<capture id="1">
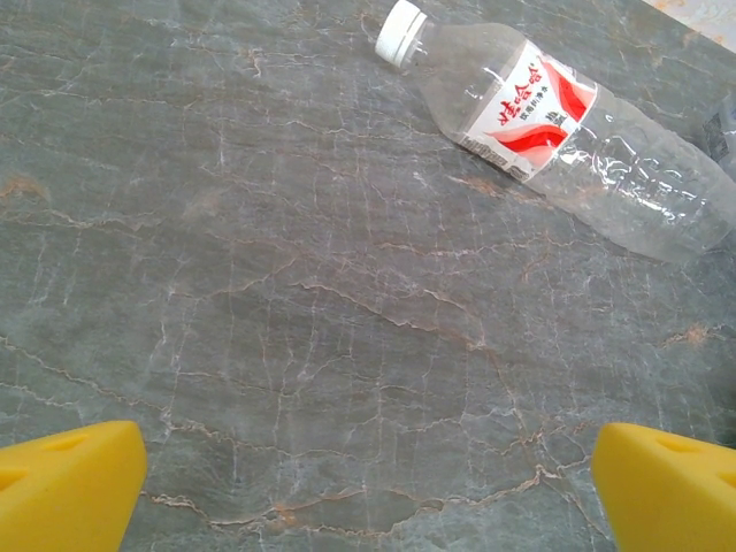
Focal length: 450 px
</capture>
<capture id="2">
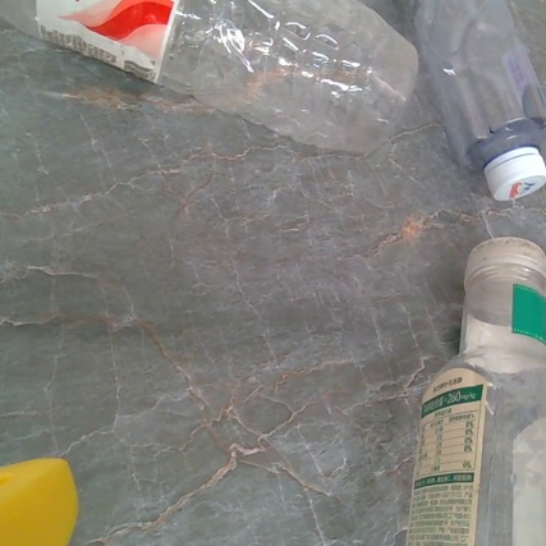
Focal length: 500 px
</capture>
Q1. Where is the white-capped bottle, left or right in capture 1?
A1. Right

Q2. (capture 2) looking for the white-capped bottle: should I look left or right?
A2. Right

